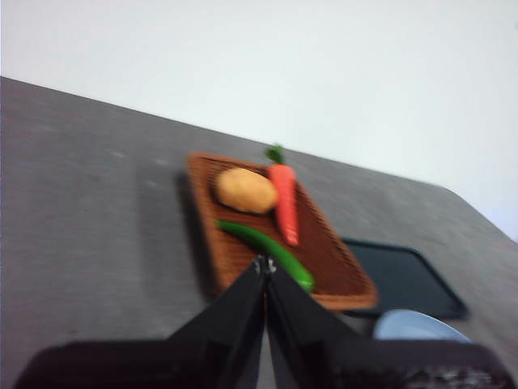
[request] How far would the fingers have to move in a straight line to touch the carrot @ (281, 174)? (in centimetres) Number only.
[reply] 44.9
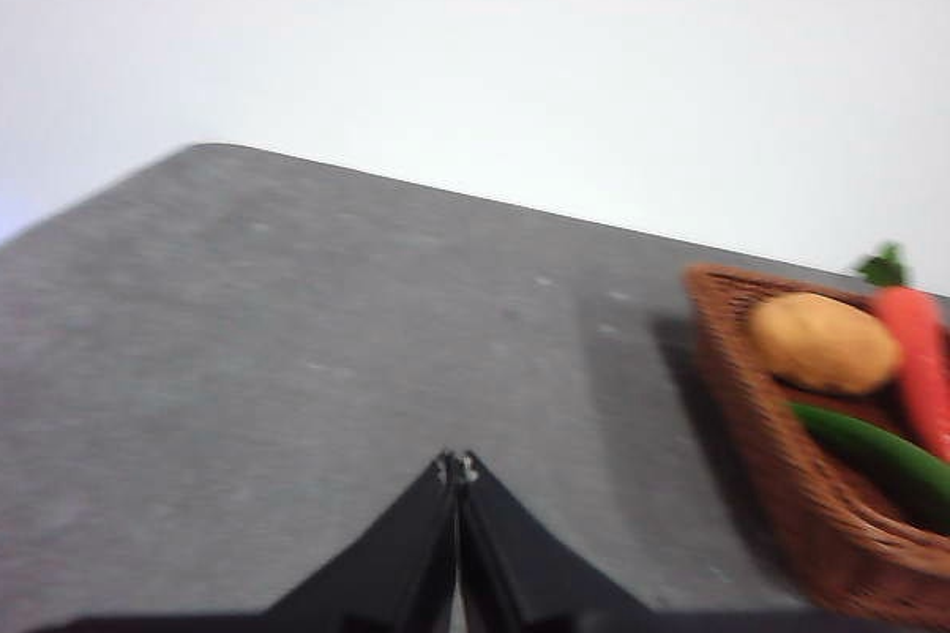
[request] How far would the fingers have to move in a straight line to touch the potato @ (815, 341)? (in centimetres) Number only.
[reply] 39.7
